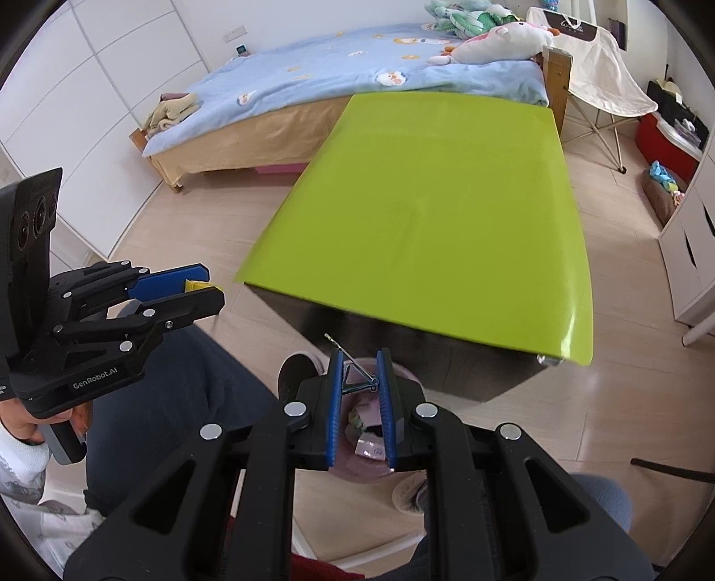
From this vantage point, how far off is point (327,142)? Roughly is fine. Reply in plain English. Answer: The depth is 51 cm.
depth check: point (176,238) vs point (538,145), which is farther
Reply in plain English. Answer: Point (176,238) is farther.
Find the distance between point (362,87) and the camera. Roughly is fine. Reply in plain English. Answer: 59 cm or so.
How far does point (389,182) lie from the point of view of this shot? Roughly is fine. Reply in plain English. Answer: Maybe 38 cm.
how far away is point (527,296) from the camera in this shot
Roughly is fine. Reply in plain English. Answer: It's about 25 cm away.
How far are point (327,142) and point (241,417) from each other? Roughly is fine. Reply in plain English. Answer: Close to 52 cm.
